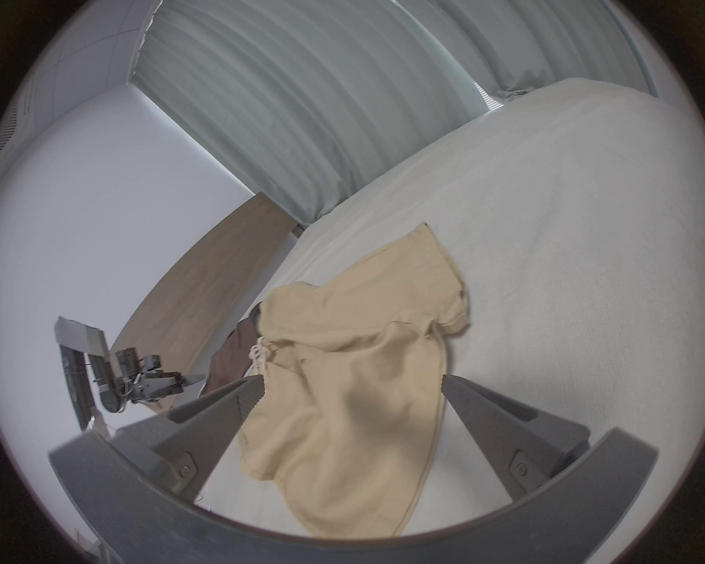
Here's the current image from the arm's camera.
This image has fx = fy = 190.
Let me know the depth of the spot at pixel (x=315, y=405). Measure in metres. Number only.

0.208

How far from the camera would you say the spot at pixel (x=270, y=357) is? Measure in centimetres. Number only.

38.8

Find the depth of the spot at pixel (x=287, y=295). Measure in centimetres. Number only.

42.4

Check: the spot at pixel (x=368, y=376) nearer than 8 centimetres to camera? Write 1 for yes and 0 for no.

0

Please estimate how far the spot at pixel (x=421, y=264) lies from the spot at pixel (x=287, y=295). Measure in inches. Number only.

11.9

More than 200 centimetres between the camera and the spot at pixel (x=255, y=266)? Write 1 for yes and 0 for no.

0

